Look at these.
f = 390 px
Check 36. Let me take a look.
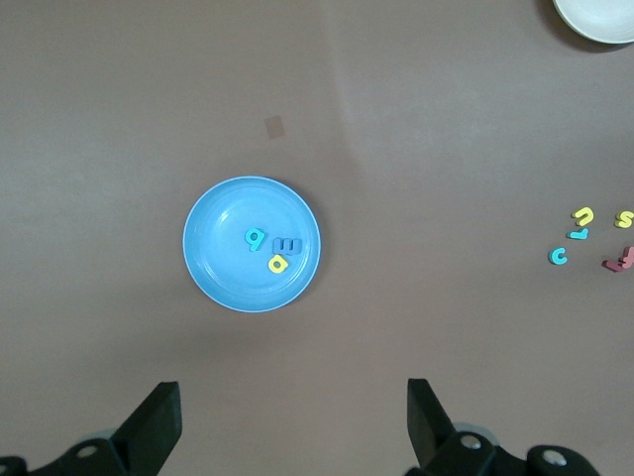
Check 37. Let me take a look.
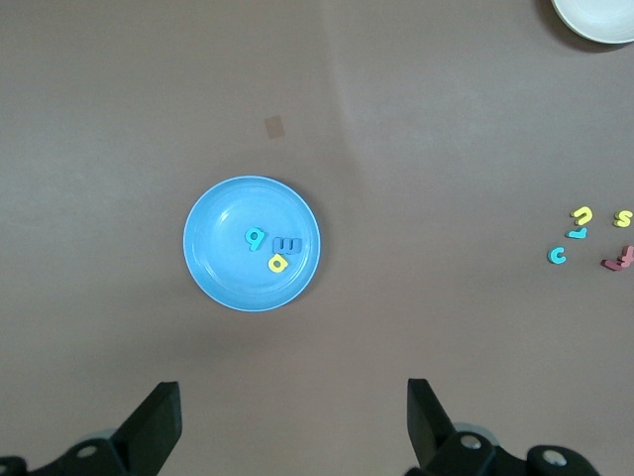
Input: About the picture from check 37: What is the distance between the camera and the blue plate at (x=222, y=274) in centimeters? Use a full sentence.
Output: The image puts the blue plate at (x=222, y=274) at a depth of 57.6 cm.
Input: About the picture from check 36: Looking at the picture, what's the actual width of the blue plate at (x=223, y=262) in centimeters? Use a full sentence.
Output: The estimated width of the blue plate at (x=223, y=262) is 19.8 cm.
